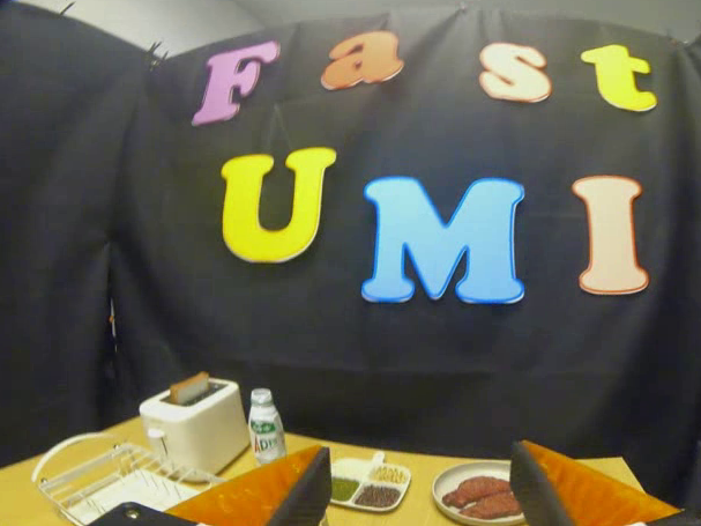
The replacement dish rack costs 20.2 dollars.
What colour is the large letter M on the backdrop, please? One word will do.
Blue

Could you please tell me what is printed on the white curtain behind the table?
The curtain behind the table is actually black, and it has colourful letters on it spelling "Fast UMI".

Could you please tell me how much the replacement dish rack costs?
The replacement dish rack costs 20.2 dollars.

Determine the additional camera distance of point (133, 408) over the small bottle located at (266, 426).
About 393 millimeters.

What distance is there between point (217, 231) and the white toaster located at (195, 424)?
About 552 millimeters.

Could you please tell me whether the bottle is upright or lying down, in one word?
Upright

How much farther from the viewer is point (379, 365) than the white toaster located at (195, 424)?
About 245 millimeters.

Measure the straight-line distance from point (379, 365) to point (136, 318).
About 724 millimeters.

